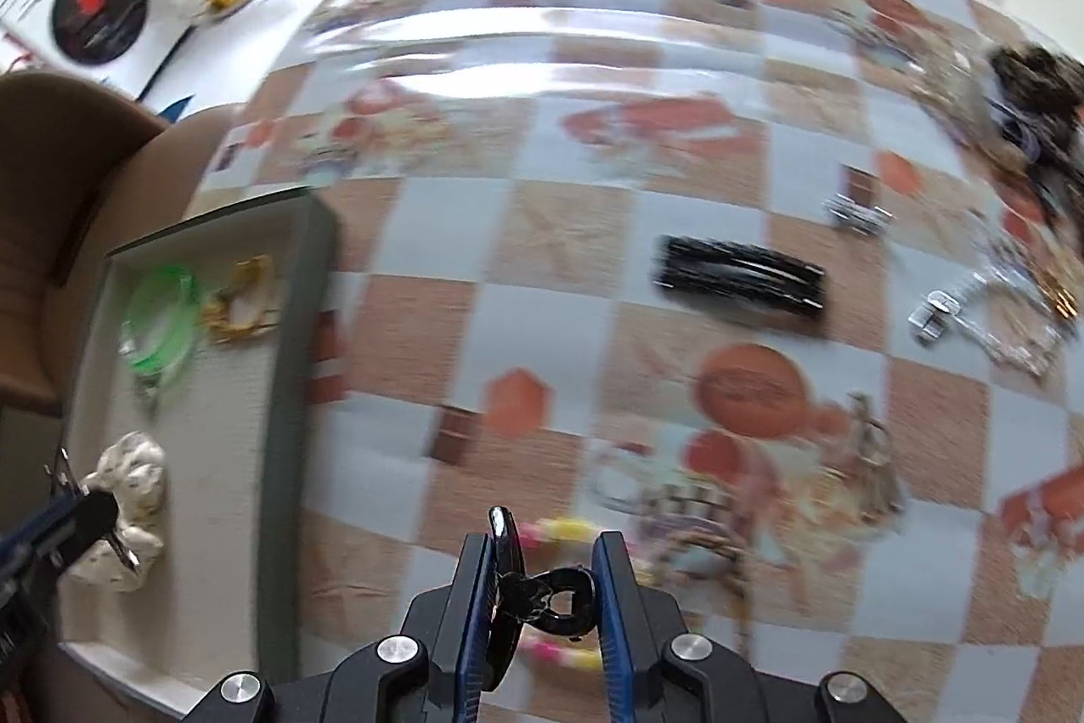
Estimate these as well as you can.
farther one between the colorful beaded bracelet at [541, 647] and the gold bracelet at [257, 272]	the gold bracelet
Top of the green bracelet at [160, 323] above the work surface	2.5cm
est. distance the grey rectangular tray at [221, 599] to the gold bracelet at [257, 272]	19.1cm
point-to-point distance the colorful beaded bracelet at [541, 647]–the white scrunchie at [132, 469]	25.5cm
